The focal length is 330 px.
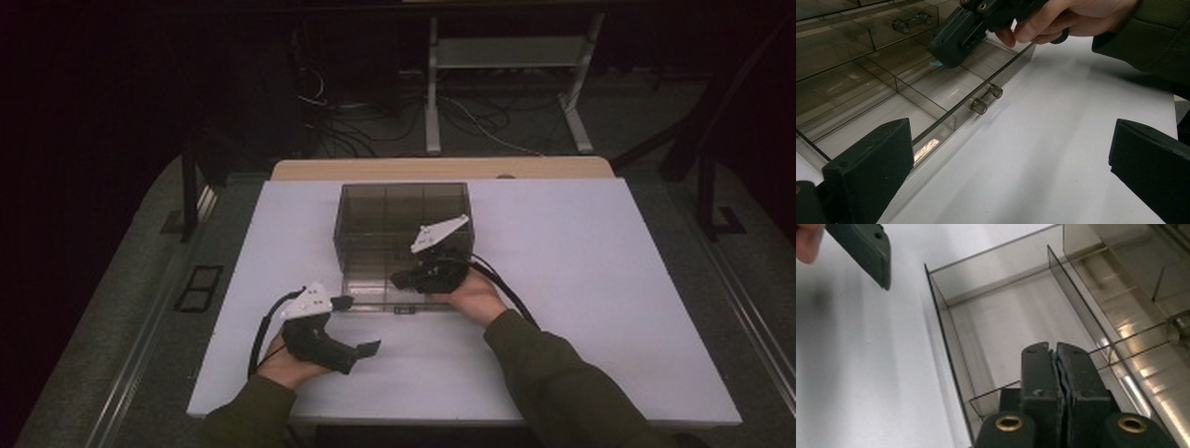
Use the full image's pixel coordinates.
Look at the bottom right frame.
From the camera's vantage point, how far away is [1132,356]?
15.0 cm

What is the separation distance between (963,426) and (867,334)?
0.277ft

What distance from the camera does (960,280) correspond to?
0.183 m

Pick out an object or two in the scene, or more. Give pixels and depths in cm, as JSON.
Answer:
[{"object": "drawer tray", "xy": [1000, 315], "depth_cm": 18.3}]

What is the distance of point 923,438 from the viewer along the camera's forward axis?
5.96 inches

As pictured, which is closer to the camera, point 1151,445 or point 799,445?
point 1151,445

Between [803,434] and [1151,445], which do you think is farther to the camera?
[803,434]

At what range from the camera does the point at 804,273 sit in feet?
0.798

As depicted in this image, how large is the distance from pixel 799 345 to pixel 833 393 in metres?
0.046

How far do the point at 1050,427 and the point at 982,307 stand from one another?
128 mm

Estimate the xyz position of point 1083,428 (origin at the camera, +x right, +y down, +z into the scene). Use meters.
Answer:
(0.019, 0.019, 0.067)

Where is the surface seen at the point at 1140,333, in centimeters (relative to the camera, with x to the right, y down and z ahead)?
(7.2, -0.1, 15.7)

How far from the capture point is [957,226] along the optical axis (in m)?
0.239

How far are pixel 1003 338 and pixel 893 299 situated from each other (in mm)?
78

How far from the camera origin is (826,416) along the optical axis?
6.68 inches

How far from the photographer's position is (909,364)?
178mm

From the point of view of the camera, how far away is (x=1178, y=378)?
14.0 centimetres

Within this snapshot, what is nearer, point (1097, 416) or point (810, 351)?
point (1097, 416)
